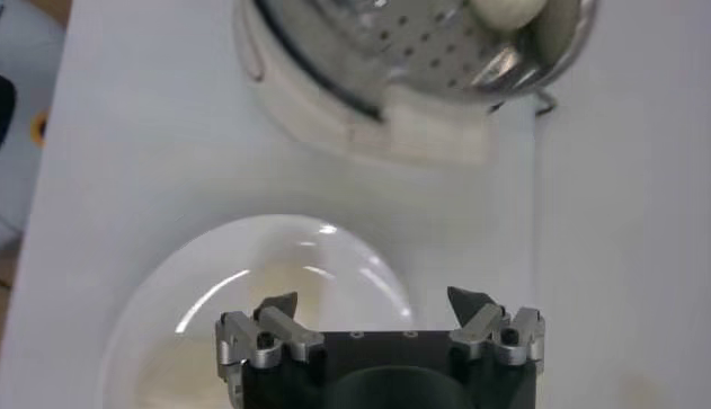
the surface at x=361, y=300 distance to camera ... 42.4cm
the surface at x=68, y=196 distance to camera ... 34.4cm
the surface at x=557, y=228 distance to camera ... 51.8cm
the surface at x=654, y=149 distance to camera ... 42.3cm
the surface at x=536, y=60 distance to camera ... 33.5cm
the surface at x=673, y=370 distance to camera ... 37.3cm
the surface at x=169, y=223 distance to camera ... 37.2cm
